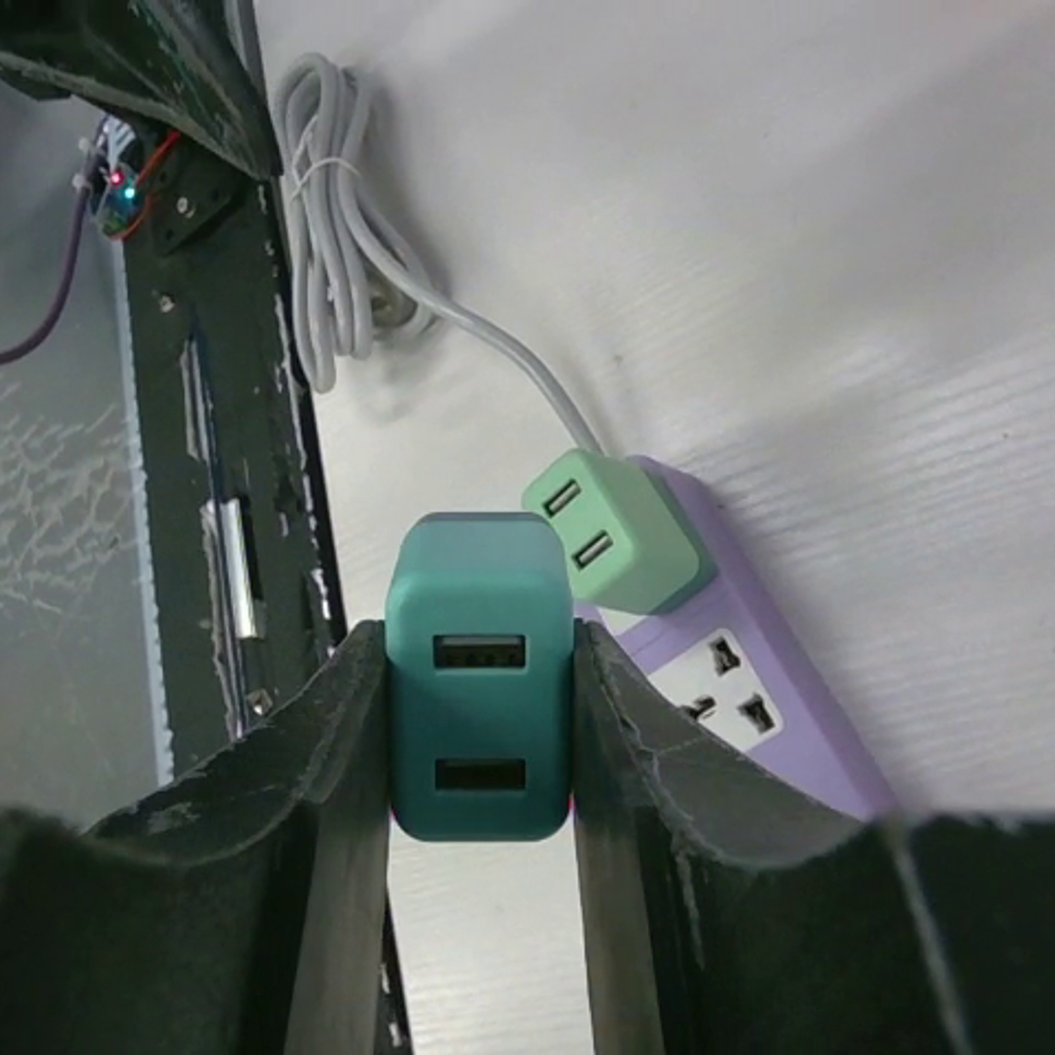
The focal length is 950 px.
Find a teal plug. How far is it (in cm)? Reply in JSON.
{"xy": [642, 565], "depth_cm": 24.8}
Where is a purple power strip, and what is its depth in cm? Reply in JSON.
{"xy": [809, 748], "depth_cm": 25.6}
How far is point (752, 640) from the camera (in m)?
0.271
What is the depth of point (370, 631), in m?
0.137
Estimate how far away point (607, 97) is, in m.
0.371
